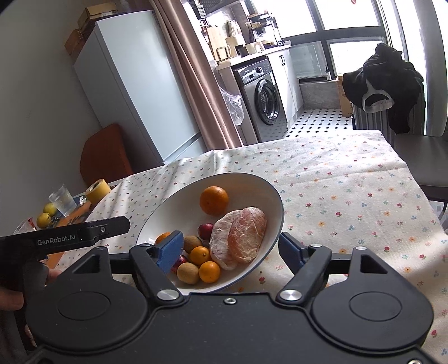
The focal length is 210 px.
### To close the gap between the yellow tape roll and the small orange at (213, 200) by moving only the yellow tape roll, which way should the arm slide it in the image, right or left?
right

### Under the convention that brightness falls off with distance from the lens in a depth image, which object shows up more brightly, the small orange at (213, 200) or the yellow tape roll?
the small orange

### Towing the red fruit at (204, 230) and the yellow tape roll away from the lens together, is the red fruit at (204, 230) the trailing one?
yes

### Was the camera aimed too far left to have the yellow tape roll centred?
no

